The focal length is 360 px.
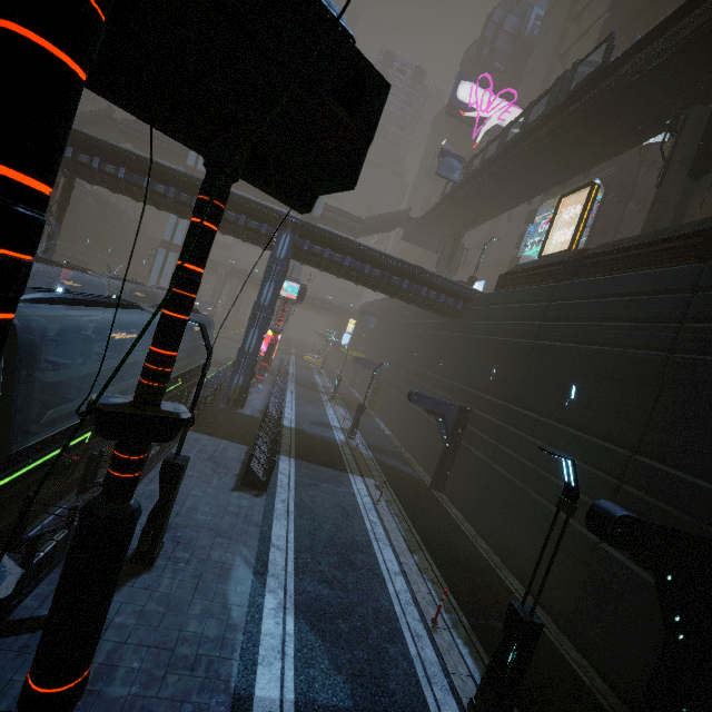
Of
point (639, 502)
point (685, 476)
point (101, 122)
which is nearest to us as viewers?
point (685, 476)

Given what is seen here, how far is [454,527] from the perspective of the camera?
1579cm

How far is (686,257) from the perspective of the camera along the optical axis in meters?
11.6

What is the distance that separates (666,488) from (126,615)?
13.0 metres

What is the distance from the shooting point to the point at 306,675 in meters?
6.87

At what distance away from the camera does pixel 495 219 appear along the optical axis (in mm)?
59219

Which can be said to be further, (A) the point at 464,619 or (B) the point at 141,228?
(B) the point at 141,228

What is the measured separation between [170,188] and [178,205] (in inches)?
35.6

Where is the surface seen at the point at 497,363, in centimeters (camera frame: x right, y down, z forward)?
(758, 39, 1903)

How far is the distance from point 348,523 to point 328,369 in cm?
4948

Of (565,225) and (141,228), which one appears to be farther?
(141,228)

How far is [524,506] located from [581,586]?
316 centimetres

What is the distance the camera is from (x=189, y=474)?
12.6 m

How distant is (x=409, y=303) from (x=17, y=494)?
71.5ft

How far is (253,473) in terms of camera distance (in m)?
13.1

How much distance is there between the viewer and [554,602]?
11.7m

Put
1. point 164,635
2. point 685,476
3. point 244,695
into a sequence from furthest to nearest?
point 685,476
point 164,635
point 244,695

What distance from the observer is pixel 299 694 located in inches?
255

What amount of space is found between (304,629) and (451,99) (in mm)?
70268

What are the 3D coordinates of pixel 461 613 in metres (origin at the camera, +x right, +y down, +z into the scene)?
(3.02, 7.40, 10.23)

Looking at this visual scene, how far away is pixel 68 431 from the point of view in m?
8.95

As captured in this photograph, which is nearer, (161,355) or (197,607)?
(161,355)

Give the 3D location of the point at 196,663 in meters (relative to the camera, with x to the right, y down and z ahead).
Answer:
(-2.87, 5.53, 6.39)
